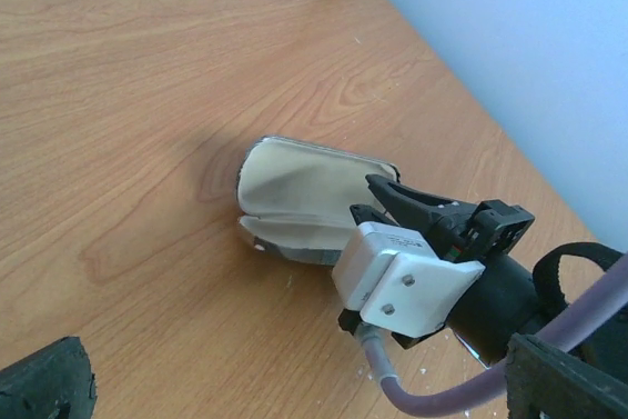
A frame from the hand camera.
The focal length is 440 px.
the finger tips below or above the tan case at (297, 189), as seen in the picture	below
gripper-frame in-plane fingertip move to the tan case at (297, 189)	right 0.2 centimeters and down 6.0 centimeters
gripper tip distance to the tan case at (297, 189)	24.9 centimeters
